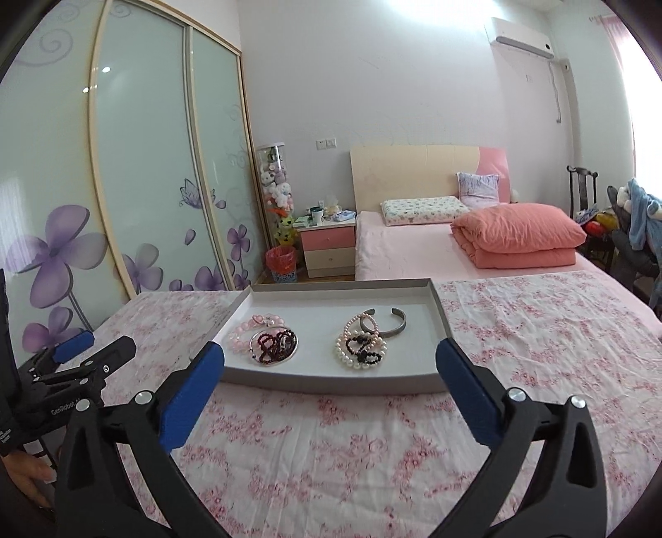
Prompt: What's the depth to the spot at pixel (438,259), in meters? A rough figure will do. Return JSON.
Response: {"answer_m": 1.2}

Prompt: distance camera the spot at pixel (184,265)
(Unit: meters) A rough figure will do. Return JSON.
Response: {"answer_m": 1.3}

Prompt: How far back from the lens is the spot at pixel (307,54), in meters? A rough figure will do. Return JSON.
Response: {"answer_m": 1.7}

